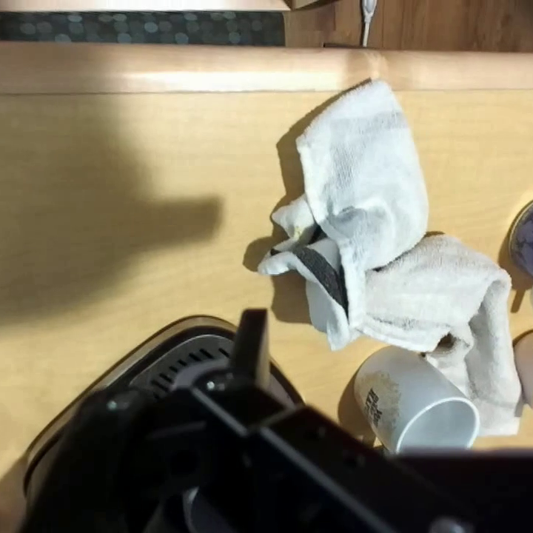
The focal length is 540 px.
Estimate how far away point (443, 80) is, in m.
0.406
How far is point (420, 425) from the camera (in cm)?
45.6
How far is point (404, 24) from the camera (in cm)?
125.7
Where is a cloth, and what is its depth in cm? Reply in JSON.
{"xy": [354, 220], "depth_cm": 36.2}
